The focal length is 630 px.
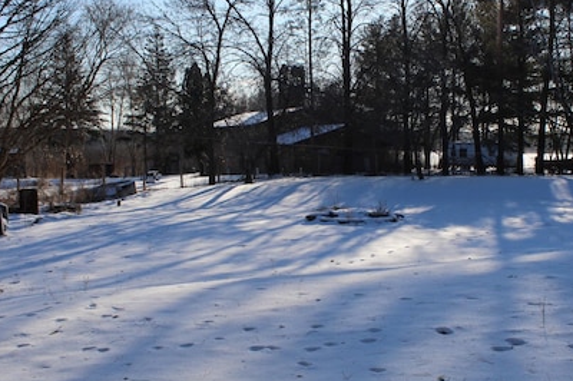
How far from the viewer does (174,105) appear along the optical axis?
47.4 meters

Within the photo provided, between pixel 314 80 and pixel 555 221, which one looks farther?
pixel 314 80

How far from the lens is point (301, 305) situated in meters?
5.89

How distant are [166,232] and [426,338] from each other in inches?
379

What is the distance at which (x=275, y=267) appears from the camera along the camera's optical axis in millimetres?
9120

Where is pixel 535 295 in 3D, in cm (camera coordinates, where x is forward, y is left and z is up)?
(566, -232, -98)

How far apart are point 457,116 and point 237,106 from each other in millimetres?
15455

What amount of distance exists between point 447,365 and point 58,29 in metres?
21.3

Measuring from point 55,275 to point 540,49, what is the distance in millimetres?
28493

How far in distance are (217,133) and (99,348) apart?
94.7 feet

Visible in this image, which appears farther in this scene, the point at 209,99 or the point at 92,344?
the point at 209,99

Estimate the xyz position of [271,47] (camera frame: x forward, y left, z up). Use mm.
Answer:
(34350, 771, 7704)

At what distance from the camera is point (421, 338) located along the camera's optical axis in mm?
4593

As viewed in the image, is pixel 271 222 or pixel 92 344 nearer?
pixel 92 344

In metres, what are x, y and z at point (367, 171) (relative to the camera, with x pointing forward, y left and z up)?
(35.87, -4.68, 1.11)

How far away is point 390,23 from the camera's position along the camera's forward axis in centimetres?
3457

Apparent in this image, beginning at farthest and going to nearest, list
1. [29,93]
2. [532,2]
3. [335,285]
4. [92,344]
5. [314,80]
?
[314,80], [532,2], [29,93], [335,285], [92,344]

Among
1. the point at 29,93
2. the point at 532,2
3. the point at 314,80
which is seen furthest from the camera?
the point at 314,80

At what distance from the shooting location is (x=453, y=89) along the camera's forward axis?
30.8m

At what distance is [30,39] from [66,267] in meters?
14.3

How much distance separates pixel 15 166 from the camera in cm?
2197

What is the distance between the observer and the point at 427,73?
2877 cm

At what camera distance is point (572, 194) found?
23.3 meters
